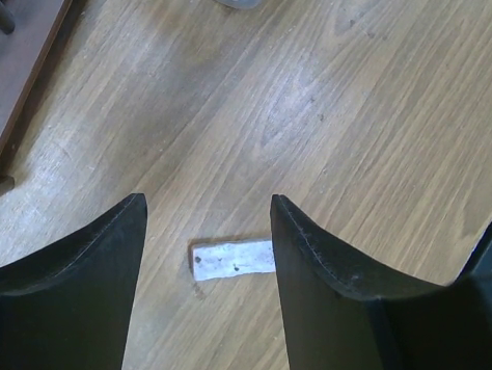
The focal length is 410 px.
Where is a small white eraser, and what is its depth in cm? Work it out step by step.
Pixel: (229, 259)
Edges: (231, 243), (234, 276)
Size in the image = √((234 - 231)² + (276 - 243)²) = 33 px
Physical size ≈ 2.1 cm
Depth = focal length × physical size / size in the image = 410 × 2.1 / 33 = 26.1 cm
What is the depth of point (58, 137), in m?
0.234
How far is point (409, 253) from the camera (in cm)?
29.2
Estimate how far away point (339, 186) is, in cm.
27.7
